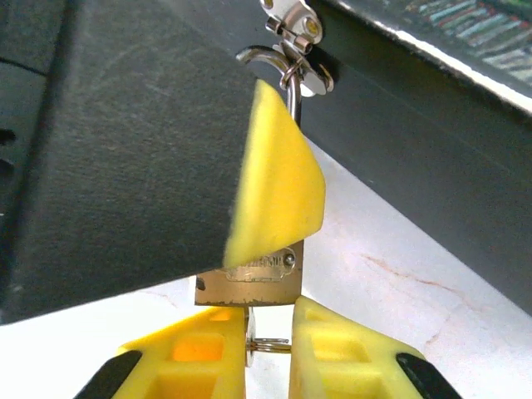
Looking at the image, how far left or right of the fingertips is the brass padlock at [249, 285]?
left 0.5cm
Where is the hasp at [291, 21] left-right relative to the gripper fingers, and how far?
right 0.6cm
What depth would a depth sensor at the camera report for the brass padlock at [249, 285]?
~7.7cm
What forward advance puts the fingertips level with the hasp at [291, 21]?
~3.1cm
Tell me whether the hand should shift up or down, as the wrist camera sees it, to point at the brass padlock at [249, 285].
up
